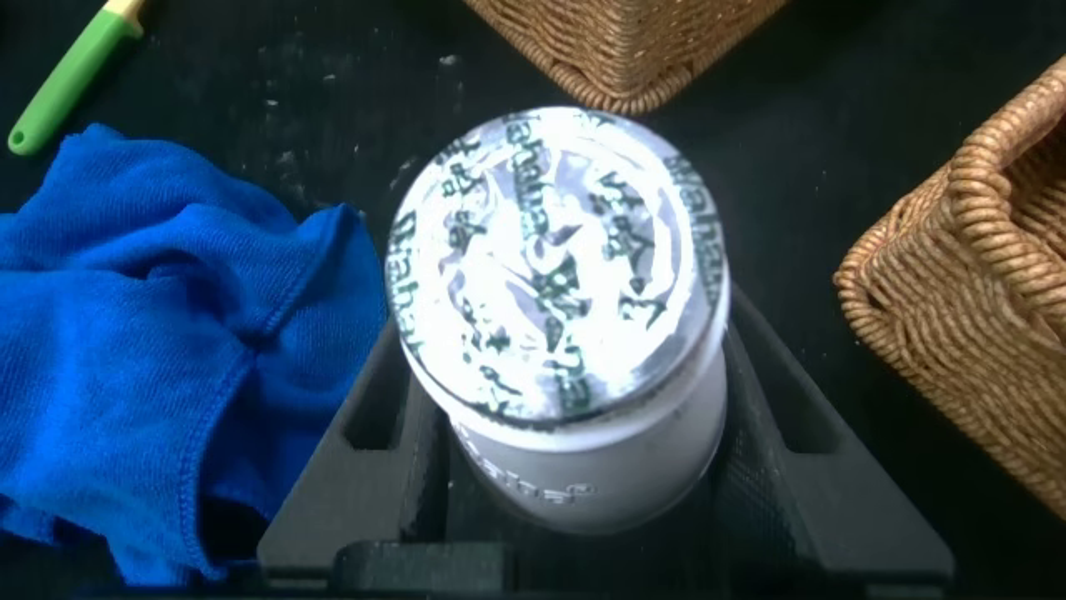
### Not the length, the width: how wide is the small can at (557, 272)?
roughly 0.040 metres

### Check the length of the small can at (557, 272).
roughly 0.066 metres

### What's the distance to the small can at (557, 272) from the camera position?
roughly 0.064 metres

